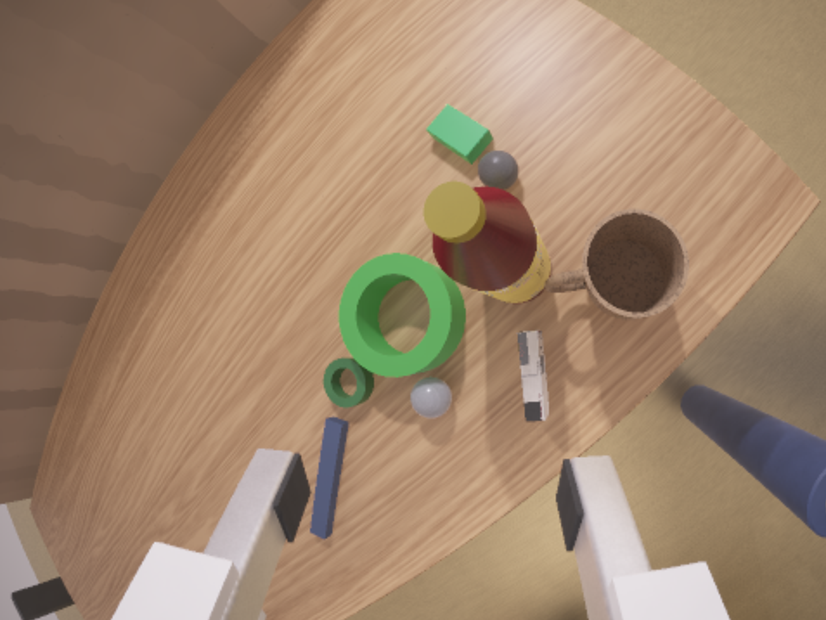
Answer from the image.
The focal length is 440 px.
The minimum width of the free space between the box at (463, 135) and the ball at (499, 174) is 1.5 cm.
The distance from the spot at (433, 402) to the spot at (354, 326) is 10.5 cm.
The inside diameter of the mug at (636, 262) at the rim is 7.3 cm.
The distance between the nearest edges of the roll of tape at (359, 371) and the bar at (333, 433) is 2.0 cm.
